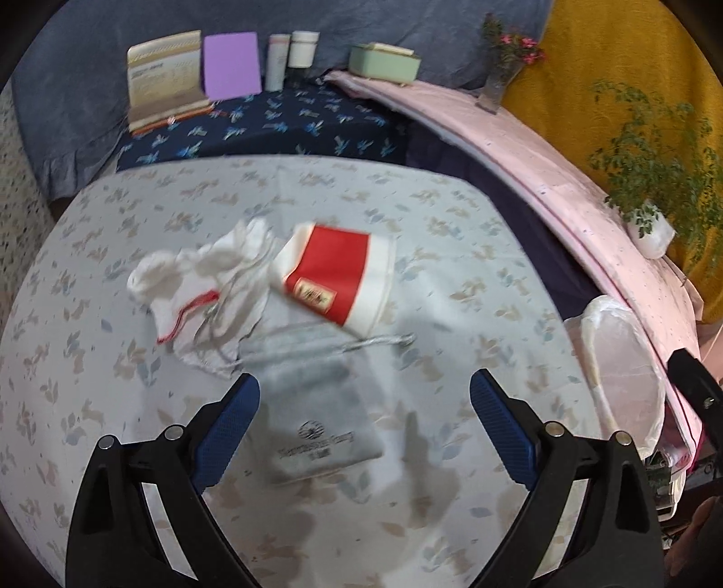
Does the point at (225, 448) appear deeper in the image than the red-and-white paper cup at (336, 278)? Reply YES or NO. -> NO
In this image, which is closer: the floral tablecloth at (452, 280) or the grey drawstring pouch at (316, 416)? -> The closer one is the grey drawstring pouch.
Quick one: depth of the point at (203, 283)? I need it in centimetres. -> 16.0 cm.
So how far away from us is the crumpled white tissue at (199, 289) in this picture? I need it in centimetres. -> Approximately 15.8 cm.
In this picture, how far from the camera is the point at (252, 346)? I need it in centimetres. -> It's roughly 17.3 cm from the lens.
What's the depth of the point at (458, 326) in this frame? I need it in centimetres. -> Somewhere near 22.9 cm.
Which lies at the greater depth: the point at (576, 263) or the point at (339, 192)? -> The point at (576, 263).
